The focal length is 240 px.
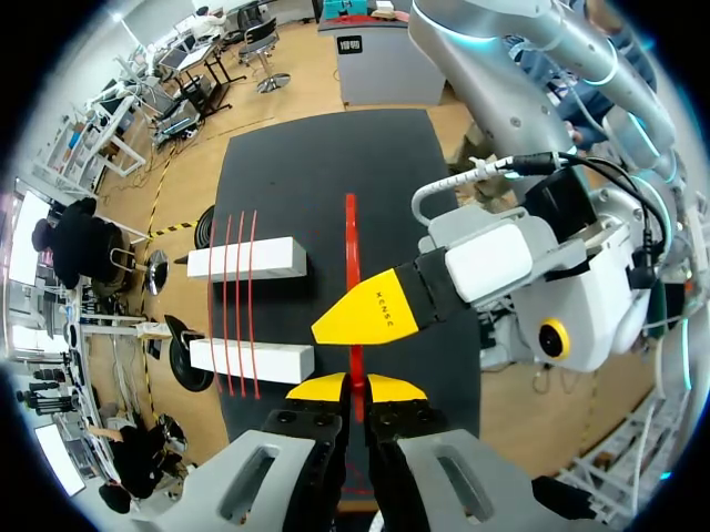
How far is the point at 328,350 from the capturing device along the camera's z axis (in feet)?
1.692

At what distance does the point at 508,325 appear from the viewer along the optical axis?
1068 millimetres

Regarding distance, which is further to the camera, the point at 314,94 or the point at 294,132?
the point at 314,94

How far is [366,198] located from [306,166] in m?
0.202

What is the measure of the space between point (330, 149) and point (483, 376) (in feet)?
4.604

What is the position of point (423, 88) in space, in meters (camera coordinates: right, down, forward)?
(0.482, -1.426, 1.336)

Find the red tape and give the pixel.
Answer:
(352, 237)

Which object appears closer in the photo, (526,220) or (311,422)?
(311,422)

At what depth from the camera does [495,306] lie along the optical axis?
1.113 m

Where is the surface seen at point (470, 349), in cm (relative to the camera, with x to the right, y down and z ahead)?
(26.7, 18.4, 50.3)

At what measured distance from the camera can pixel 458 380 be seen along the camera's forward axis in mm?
491

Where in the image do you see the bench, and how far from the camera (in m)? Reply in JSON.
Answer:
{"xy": [290, 178], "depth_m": 0.596}

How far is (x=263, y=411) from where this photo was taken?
1.604 ft

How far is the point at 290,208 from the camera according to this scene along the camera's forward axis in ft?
1.901

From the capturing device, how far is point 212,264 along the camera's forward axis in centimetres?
44.8

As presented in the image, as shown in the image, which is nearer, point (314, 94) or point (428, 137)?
point (428, 137)

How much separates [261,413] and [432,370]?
17.45 inches

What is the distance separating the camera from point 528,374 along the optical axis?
1.158 m

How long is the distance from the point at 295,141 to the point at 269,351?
0.597 meters
